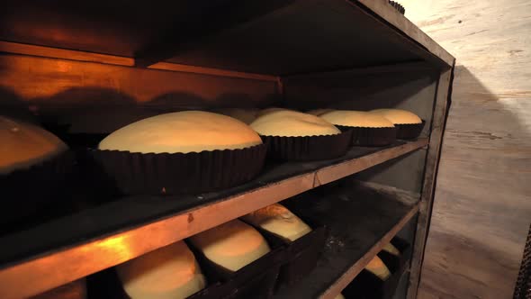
Question: Along the camera's depth axis, how much farther is the dark metal baking tin at (180, 169) than point (82, 248), in centimeters? Digits only.
Answer: 8.8

Question: Give me the range from the camera to the round dough ball at (182, 134). I need it in centimeters. Digits only.
Answer: 38.4

Question: Checking: how far is the round dough ball at (182, 134) from the dark metal baking tin at (180, 169), in centimeters? Digits only.
Answer: 5.8

Question: Give me the depth of point (141, 194). I need it in centimeters. Digits only.
Answer: 36.6

Question: Check if point (130, 234) is closer to camera than point (217, 251).
Answer: yes

